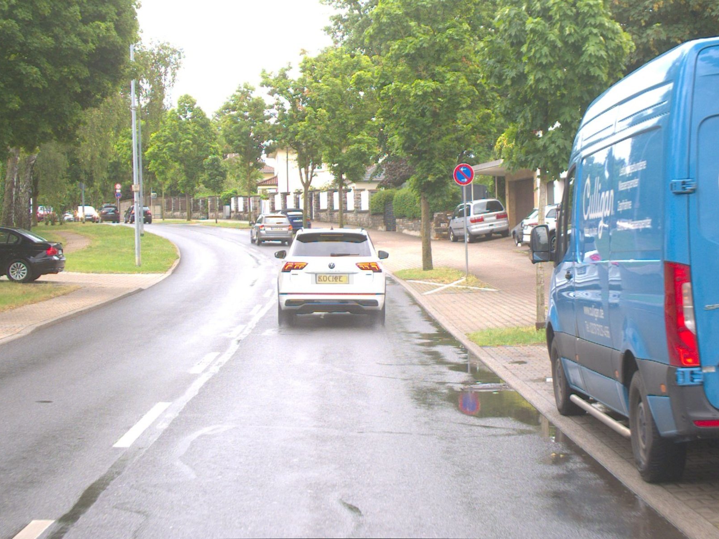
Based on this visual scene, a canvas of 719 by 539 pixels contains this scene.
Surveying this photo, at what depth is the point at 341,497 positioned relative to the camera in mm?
9211

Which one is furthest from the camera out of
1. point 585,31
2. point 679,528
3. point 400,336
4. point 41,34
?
point 41,34

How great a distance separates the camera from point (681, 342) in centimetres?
846

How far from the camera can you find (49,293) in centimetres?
3424

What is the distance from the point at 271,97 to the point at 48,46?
4801 cm

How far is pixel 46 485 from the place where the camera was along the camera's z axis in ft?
31.8

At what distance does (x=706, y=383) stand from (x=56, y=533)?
354 cm

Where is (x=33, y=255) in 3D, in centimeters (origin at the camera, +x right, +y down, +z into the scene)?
(-825, -36, 3892)

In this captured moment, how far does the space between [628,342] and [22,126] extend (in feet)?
83.1

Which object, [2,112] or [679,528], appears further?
[2,112]

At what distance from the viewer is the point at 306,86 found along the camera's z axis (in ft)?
262

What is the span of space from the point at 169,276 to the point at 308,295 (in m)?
20.7

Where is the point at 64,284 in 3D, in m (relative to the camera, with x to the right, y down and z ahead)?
(-7.12, 0.36, 37.12)

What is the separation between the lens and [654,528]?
826 centimetres

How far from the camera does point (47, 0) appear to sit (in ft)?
104

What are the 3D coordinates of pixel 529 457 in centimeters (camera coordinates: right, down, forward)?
(122, 133, 1101)

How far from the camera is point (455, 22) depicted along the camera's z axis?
145 feet

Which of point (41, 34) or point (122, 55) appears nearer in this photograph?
point (41, 34)

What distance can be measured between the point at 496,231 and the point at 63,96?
109 ft

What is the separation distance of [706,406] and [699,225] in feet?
3.17

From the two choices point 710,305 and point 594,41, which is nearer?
point 710,305

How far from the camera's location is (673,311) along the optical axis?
852 cm

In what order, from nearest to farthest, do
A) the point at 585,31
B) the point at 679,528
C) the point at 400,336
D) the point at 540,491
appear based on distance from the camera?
1. the point at 679,528
2. the point at 540,491
3. the point at 585,31
4. the point at 400,336
